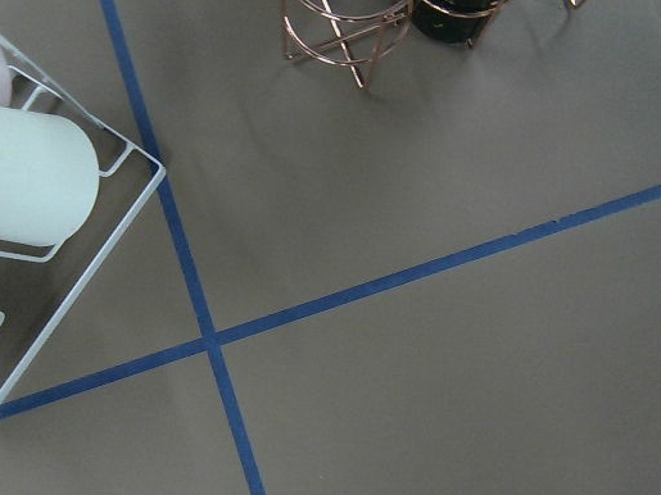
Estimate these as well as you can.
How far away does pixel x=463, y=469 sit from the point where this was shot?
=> About 42.1 cm
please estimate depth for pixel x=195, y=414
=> About 41.6 cm
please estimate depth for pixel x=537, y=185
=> About 44.7 cm
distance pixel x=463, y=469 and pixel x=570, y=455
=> About 7.9 cm
